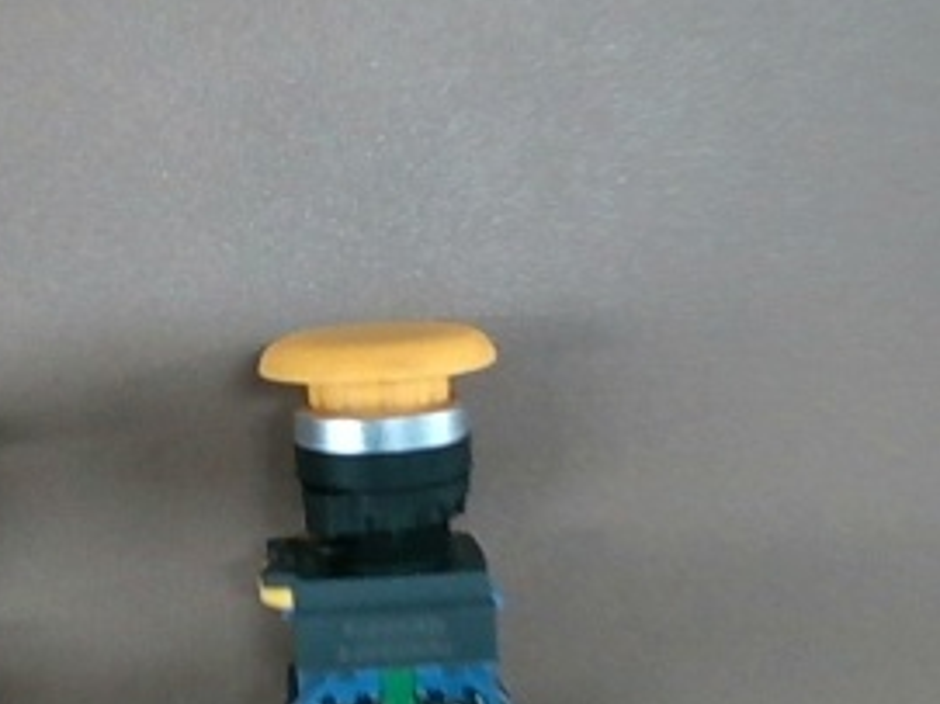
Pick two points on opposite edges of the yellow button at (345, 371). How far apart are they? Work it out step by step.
Physical span ~ 3.4 cm
Edge pixels: (261, 371), (466, 371)
Span in the image = 466 - 261 = 205 px
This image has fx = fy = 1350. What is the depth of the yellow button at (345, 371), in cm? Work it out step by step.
Depth = focal length * physical span / span in the image = 1350 * 3.4 / 205 = 22.4 cm
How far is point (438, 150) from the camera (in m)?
0.247
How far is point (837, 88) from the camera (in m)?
0.249
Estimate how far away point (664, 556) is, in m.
0.249
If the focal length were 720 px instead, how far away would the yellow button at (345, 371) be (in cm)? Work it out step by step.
Depth = focal length * physical span / span in the image = 720 * 3.4 / 205 = 11.9 cm
